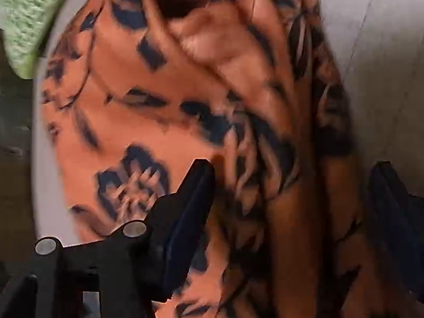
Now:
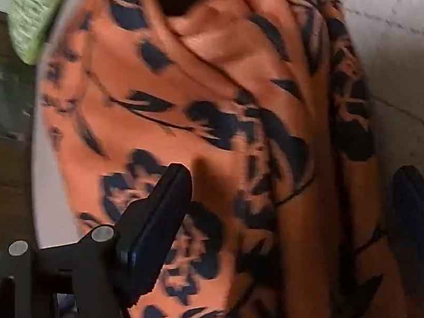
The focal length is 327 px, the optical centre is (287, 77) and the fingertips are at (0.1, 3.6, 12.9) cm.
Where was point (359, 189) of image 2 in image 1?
[336, 185]
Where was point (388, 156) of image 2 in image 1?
[364, 152]
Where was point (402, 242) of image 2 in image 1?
[378, 236]
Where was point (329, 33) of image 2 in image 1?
[312, 40]
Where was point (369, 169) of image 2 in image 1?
[347, 166]
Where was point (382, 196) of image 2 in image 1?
[359, 191]
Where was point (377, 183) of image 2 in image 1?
[355, 179]
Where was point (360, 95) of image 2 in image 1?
[337, 96]
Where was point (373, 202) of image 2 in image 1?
[351, 197]
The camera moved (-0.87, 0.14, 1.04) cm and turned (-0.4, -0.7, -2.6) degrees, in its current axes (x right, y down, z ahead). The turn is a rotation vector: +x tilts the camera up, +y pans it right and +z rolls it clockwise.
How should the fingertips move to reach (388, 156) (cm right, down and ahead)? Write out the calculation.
Match in image 1: (364, 152)
Lens distortion: too large to triangulate
Depth ~ 13.1 cm
Right of the camera ~ 4.3 cm
Down from the camera ~ 3.3 cm
From the fingertips = (right, down, depth) - fingertips = (4.3, 3.3, 13.1) - (0.1, 3.6, 12.9) = (4.2, -0.3, 0.2) cm
Would the fingertips close on that exact spot? maybe
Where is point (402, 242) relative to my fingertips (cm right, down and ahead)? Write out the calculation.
Match in image 1: (378, 236)
Lens distortion: too large to triangulate
Depth ~ 11.5 cm
Right of the camera ~ 4.7 cm
Down from the camera ~ 6.7 cm
From the fingertips = (right, down, depth) - fingertips = (4.7, 6.7, 11.5) - (0.1, 3.6, 12.9) = (4.6, 3.1, -1.4) cm
Would the fingertips close on that exact spot? no
